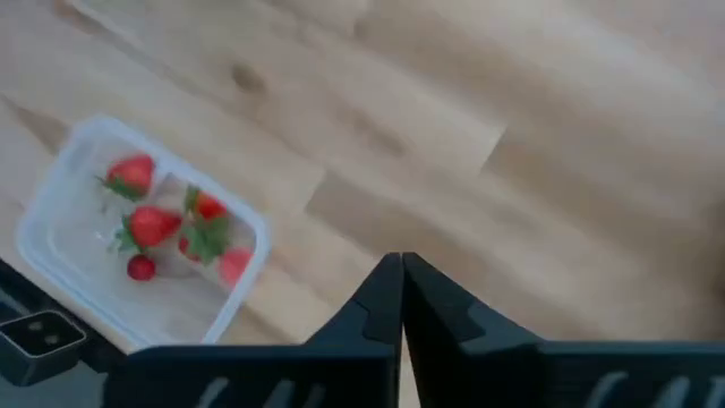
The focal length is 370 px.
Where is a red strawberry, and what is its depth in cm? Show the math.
Location: (235, 258)
Opposite edges: (223, 281), (241, 247)
Size in pixels = sqrt((241 - 223)**2 + (281 - 247)**2) = 38 px
Physical size ~ 3.2 cm
Depth = focal length * physical size / size in pixels = 370 * 3.2 / 38 = 31.2 cm
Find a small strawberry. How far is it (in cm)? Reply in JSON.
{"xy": [202, 204], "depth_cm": 30.5}
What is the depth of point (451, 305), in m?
0.073
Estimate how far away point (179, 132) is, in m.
0.315
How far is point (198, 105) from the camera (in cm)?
31.3
